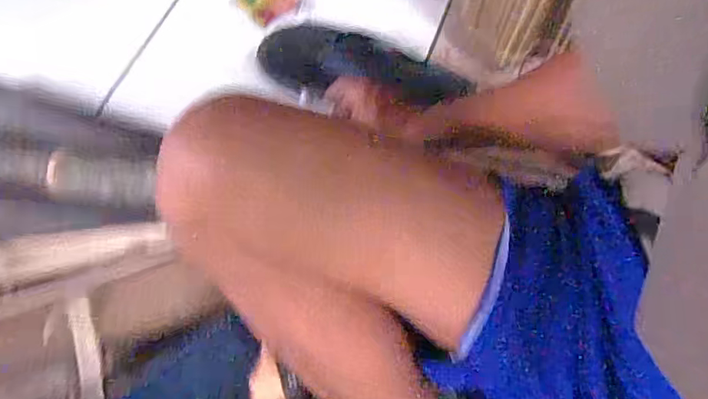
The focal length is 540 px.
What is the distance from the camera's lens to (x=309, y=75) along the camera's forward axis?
688mm

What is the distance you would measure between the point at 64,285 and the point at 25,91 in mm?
281

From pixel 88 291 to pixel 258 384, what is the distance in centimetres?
22.5

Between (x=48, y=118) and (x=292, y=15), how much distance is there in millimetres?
344

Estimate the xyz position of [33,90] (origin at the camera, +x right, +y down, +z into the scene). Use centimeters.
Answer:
(-42.2, -14.5, 72.6)

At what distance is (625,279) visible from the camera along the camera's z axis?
38.2cm

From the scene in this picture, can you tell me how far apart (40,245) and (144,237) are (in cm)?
14.1

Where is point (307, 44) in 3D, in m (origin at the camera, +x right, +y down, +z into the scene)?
(-0.059, -0.202, 0.697)

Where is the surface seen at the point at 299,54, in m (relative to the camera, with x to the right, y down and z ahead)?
(-0.068, -0.186, 0.690)

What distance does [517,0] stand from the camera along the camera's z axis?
620 millimetres

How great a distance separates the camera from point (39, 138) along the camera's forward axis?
2.258 feet

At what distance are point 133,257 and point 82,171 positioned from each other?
0.131m

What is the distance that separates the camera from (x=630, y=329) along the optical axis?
0.379 meters

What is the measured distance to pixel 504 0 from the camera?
0.635 meters

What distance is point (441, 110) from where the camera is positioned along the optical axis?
472 mm

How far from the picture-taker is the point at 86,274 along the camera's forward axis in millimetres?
604

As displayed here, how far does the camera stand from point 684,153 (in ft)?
1.235

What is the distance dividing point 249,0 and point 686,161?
24.07 inches
